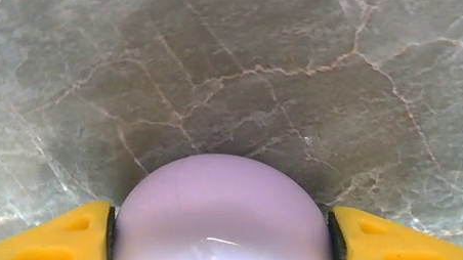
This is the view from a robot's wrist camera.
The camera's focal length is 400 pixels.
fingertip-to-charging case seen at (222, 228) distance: 0.6 inches.
